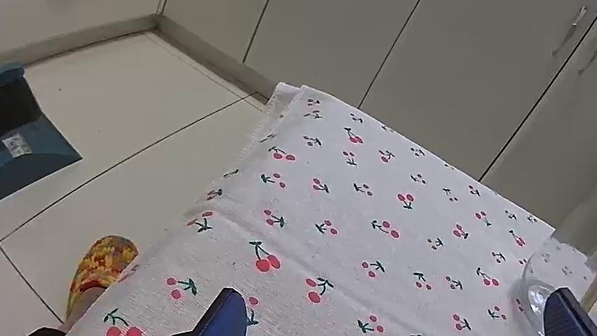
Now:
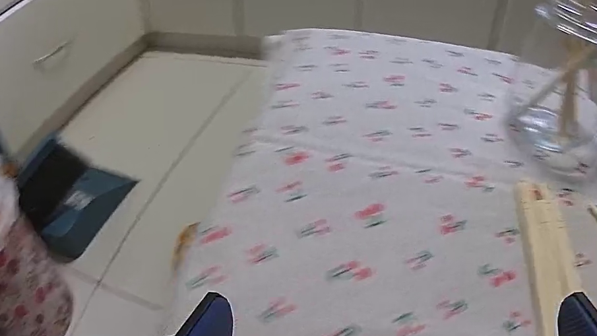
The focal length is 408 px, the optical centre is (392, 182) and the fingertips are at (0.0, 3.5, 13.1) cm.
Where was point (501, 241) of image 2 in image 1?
out of view
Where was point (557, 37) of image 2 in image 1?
out of view
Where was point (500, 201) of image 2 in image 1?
out of view
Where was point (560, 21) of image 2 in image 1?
out of view
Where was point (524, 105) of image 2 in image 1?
[533, 280]
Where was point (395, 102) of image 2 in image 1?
[399, 229]
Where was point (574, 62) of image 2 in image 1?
out of view
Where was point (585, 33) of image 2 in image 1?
out of view
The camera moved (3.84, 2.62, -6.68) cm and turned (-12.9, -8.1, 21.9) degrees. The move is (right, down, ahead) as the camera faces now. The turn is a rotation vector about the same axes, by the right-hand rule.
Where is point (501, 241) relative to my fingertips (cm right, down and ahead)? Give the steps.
Match in image 1: out of view, so can't triangulate
Estimated depth ≈ 23.4 cm
Right of the camera ≈ 6.4 cm
Down from the camera ≈ 3.5 cm
Offset = (right, down, depth) - fingertips = (6.4, 3.5, 23.4) - (0.0, 3.5, 13.1) = (6.4, 0.0, 10.3) cm
Between the fingers? no
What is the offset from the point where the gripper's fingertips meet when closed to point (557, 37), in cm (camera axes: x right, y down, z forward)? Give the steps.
Match in image 1: out of view, so can't triangulate
Estimated depth ≈ 25.2 cm
Right of the camera ≈ 11.3 cm
Down from the camera ≈ -9.9 cm
Offset = (right, down, depth) - fingertips = (11.3, -9.9, 25.2) - (0.0, 3.5, 13.1) = (11.3, -13.4, 12.1) cm
Between the fingers? no
